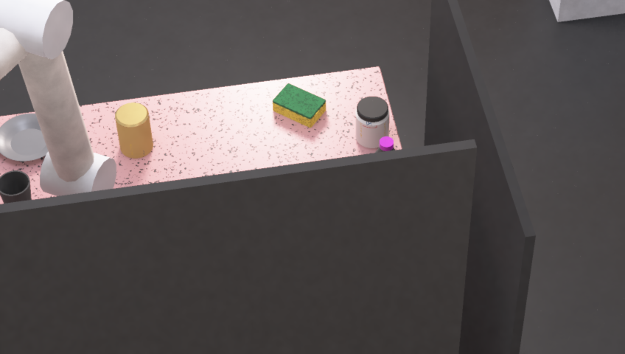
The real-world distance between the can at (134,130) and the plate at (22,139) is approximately 0.9 feet.
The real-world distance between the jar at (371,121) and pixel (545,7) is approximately 5.1 feet.
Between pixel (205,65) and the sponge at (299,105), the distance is 3.9 feet.
